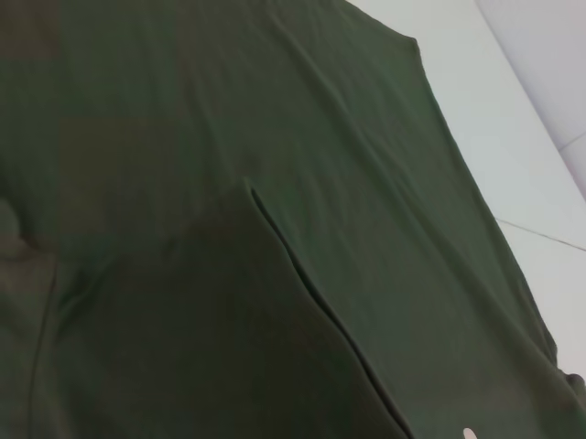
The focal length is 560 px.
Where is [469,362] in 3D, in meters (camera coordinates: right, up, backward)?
(0.131, -0.100, -0.402)

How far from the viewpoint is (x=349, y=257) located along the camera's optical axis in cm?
37.7

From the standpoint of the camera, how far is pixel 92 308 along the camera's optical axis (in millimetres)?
237

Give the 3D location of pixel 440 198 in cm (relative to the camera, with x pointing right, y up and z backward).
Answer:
(14.1, 2.3, -51.0)

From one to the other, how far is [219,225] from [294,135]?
0.135 m

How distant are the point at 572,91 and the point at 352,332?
0.737m

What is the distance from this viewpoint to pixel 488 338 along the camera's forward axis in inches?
17.13

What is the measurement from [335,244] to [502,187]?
34.6 cm

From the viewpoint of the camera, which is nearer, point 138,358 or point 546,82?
point 138,358

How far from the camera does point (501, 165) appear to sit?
2.218 feet

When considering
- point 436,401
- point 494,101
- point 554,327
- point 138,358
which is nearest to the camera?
point 138,358

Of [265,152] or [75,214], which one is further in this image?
[265,152]

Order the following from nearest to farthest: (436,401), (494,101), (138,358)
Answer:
(138,358) → (436,401) → (494,101)

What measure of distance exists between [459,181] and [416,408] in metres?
0.279

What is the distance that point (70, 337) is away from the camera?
0.223 metres

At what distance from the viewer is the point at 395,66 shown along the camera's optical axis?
0.611m

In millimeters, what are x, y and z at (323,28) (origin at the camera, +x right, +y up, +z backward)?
(36, 189, -543)

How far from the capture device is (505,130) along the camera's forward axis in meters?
0.761

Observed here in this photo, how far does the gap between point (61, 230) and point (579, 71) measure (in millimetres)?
877

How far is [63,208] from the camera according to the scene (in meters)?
0.255

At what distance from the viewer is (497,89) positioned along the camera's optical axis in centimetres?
84.2

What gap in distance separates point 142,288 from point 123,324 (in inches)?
0.83

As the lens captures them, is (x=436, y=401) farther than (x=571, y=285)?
No
